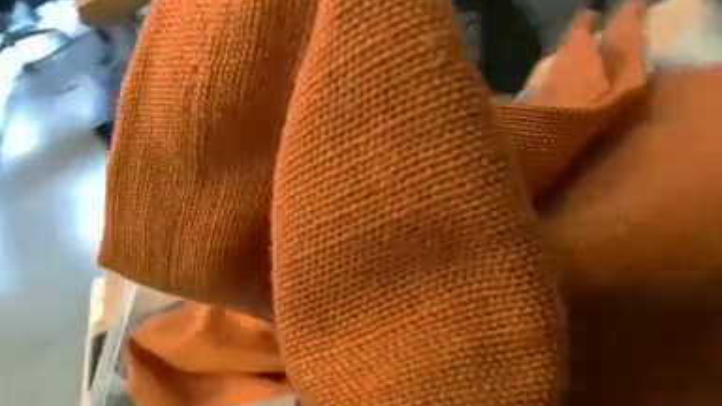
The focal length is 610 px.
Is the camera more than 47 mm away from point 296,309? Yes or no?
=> yes
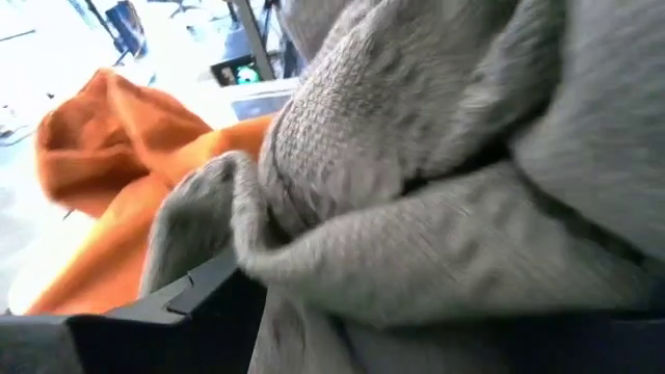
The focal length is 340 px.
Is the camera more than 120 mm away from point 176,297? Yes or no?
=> no
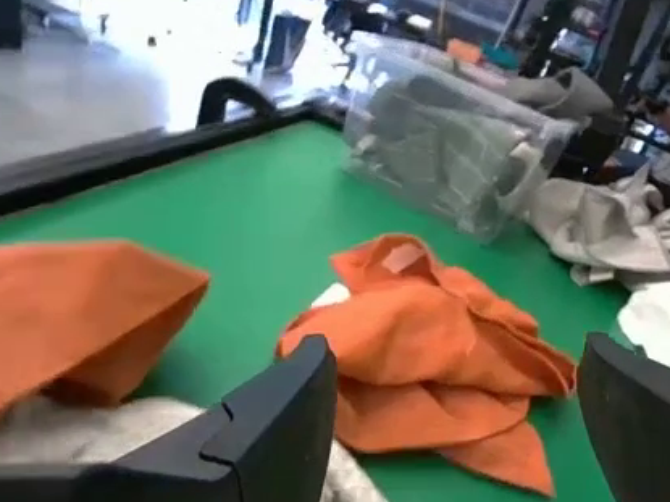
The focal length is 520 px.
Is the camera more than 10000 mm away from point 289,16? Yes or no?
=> no
